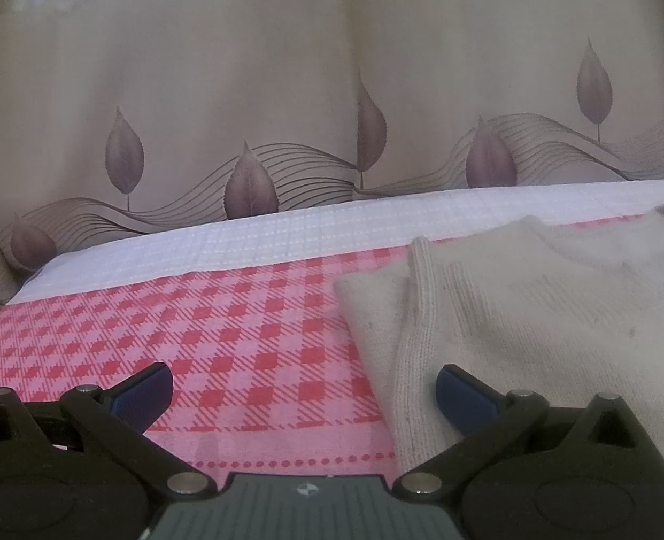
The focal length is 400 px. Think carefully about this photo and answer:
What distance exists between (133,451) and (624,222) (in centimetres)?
39.0

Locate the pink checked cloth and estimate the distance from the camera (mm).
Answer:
(215,322), 253 mm

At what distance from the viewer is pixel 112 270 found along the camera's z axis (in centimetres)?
35.4

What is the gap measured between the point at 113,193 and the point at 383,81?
316mm

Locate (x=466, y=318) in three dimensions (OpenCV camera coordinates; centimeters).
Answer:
(6.6, 2.4, 18.7)

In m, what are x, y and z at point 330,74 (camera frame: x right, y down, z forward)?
(0.001, -0.182, 0.339)

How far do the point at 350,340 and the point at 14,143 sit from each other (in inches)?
16.87

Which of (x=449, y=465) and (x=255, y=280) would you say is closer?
(x=449, y=465)

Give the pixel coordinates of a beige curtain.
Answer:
(258, 76)

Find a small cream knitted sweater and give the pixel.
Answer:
(552,311)

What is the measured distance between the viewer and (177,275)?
324mm

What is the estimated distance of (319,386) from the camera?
0.192 meters

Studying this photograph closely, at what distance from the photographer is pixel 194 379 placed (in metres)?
0.206

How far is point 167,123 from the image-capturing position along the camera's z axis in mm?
366

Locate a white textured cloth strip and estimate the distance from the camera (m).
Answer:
(258, 237), 0.361 m

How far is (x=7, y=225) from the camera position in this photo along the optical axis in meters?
0.371

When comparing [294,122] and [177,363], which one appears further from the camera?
[294,122]

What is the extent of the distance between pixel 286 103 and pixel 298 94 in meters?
0.015

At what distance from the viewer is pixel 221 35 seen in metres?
0.321

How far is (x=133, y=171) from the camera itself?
0.390 meters

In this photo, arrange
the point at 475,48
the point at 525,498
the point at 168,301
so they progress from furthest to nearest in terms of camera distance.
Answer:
the point at 475,48
the point at 168,301
the point at 525,498
